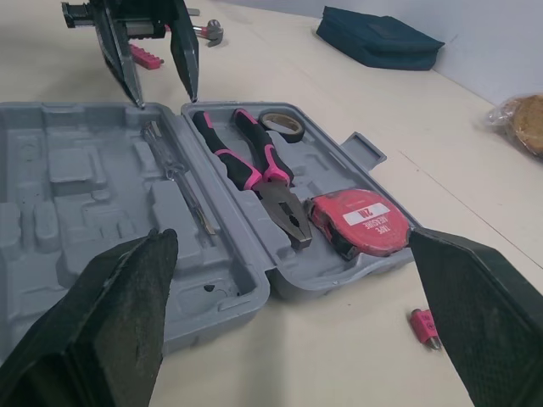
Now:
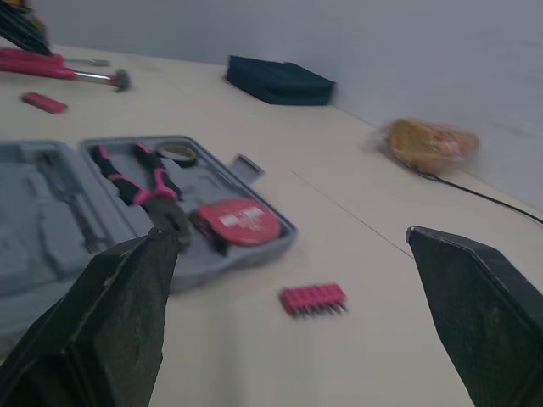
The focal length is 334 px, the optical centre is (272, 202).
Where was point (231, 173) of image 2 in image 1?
[344, 154]
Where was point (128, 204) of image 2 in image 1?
[240, 188]
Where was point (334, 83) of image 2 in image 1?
[442, 44]
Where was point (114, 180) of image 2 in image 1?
[221, 155]
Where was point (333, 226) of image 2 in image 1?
[456, 228]
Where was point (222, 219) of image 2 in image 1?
[346, 216]
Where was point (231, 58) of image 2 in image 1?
[325, 9]
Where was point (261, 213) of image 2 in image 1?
[388, 211]
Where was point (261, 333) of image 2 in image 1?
[394, 367]
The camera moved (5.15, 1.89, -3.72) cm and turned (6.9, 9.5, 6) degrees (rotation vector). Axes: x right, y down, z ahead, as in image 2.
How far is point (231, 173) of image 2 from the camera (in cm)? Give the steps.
In image 1: (344, 154)
Lens distortion: small
Without the rotation = (344, 154) rotated by (-6.9, -9.5, -6) degrees = (284, 191)
Shift in x = 284 − 231 = 53 px
Pixels from centre = 284 − 272 = 12 px
Depth = (focal length × move right − pixels from centre × move ahead) / shift = (334 × 5.15 − 12 × (-3.72)) / 53 = (1720.1 − (-44.64)) / 53 = 1764.74 / 53 = 33.3 cm
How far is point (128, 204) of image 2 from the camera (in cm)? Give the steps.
In image 1: (240, 188)
Lens distortion: small
Without the rotation = (240, 188) rotated by (-6.9, -9.5, -6) degrees = (183, 235)
Shift in x = 183 − 128 = 55 px
Pixels from centre = 183 − 272 = -89 px
Depth = (focal length × move right − pixels from centre × move ahead) / shift = (334 × 5.15 − (-89) × (-3.72)) / 55 = (1720.1 − 331.08) / 55 = 1389.02 / 55 = 25.3 cm
